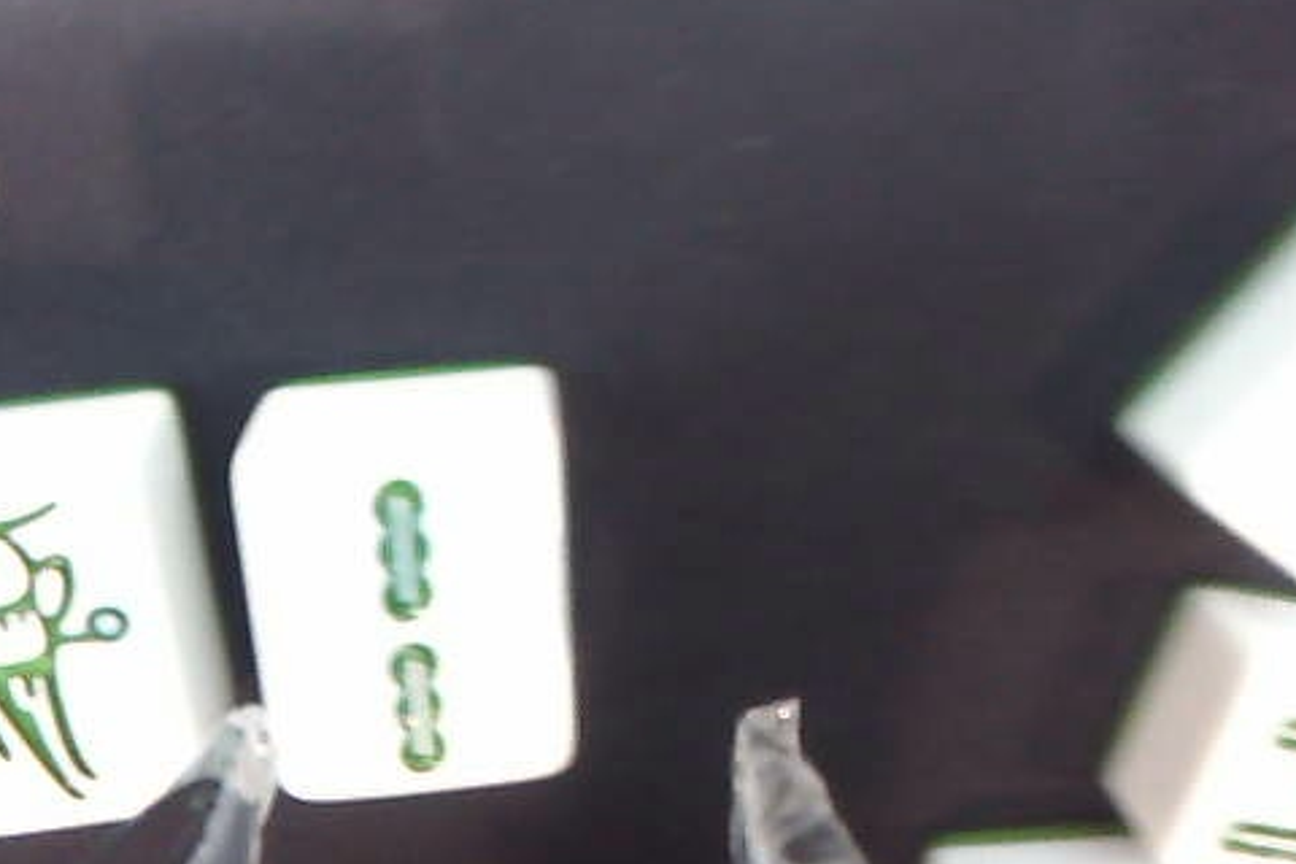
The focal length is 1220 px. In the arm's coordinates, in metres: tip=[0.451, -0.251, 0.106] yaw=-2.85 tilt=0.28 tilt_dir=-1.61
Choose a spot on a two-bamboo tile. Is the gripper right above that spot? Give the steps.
Two-bamboo tile: pixel (406, 571)
Going straight down, the gripper lands at: (497, 564)
Gap right in the image ≈ -0.009 m
Gap up in the image ≈ -0.002 m
Image right, in the arm's axes = (cos(yaw), sin(yaw)) = (cos(-2.85), sin(-2.85)) = (-0.958, -0.287)
Image up, in the arm's axes = (-sin(yaw), cos(yaw)) = (0.287, -0.958)
Move = gap right × image right + gap up × image up = -0.009 × (-0.958, -0.287) + (-0.002) × (0.287, -0.958) = (0.008, 0.004) m
Target = tip + move = (0.451, -0.251) + (0.008, 0.004) = (0.459, -0.247) m
Distance to move = √(0.008² + 0.004²) = 0.009 m
Lined up (within 0.02 m)? 0.009 < 0.02, so yes
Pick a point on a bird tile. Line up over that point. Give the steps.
Bird tile: pixel (12, 595)
Going straight down, the gripper lands at: (497, 564)
Gap right in the image ≈ -0.049 m
Gap up in the image ≈ -0.003 m
Image right, in the arm's axes = (cos(yaw), sin(yaw)) = (cos(-2.85), sin(-2.85)) = (-0.958, -0.287)
Image up, in the arm's axes = (-sin(yaw), cos(yaw)) = (0.287, -0.958)
Move = gap right × image right + gap up × image up = -0.049 × (-0.958, -0.287) + (-0.003) × (0.287, -0.958) = (0.046, 0.017) m
Target = tip + move = (0.451, -0.251) + (0.046, 0.017) = (0.497, -0.234) m
Distance to move = √(0.046² + 0.017²) = 0.049 m
Lined up before moving (within 0.02 m)? 0.049 ≥ 0.02, so no
